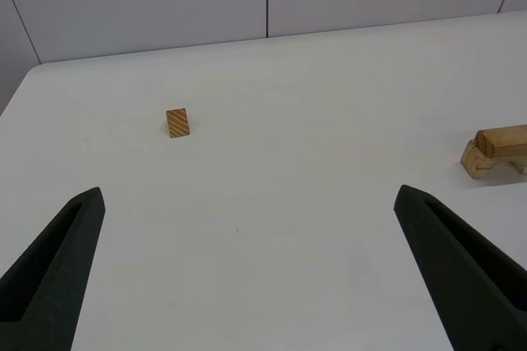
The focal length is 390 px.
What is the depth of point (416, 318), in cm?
29.8
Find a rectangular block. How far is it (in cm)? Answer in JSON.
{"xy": [524, 139], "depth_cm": 36.4}
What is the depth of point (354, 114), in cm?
49.1
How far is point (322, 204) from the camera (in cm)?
38.9
